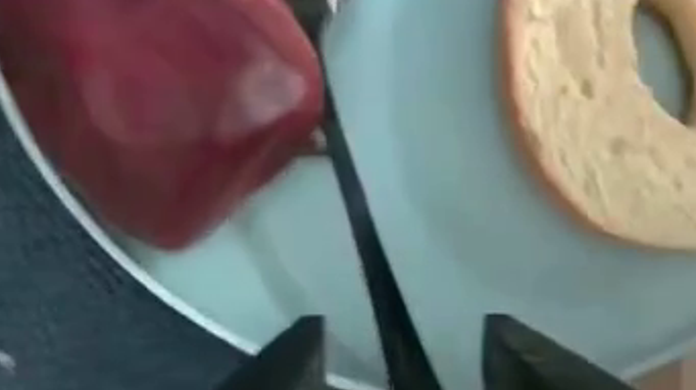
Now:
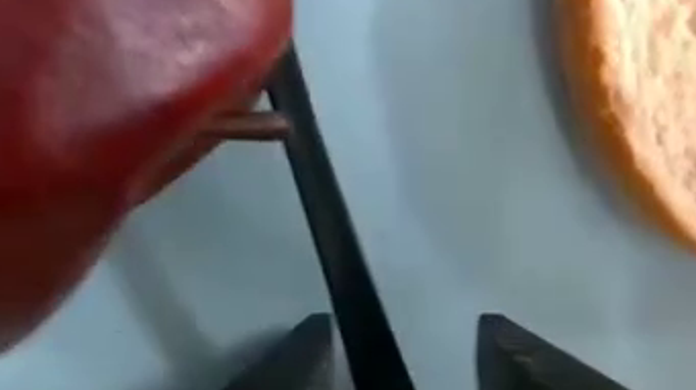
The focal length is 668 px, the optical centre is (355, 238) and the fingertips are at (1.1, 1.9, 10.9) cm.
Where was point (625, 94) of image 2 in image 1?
[536, 133]
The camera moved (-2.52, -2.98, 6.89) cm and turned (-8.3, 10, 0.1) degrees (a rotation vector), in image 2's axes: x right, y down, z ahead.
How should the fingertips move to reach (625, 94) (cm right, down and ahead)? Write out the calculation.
In image 1: (536, 133)
Lens distortion: small
Corrected for the turn = (536, 133) rotated by (8.3, -10, -0.1) degrees = (419, 35)
Disparity in x = 419 - 625 = -206 px
Pixels from centre = 419 - 355 = 64 px
Depth = (focal length * move right - pixels from centre * move ahead) / disparity = (668 * (-2.52) - 64 * 6.89) / (-206) = (-1683.36 - 440.96) / (-206) = -2124.32 / (-206) = 10.3 cm
Right of the camera = (x - centre x) * depth / focal length = (625 - 355) * 10.3 / 668 = 4.2 cm
Down from the camera = (y - centre y) * depth / focal length = (94 - 238) * 10.3 / 668 = -2.2 cm
Offset = (right, down, depth) - fingertips = (4.2, -2.2, 10.3) - (1.1, 1.9, 10.9) = (3.1, -4.1, -0.6) cm
Is that point where the fingertips would close? no
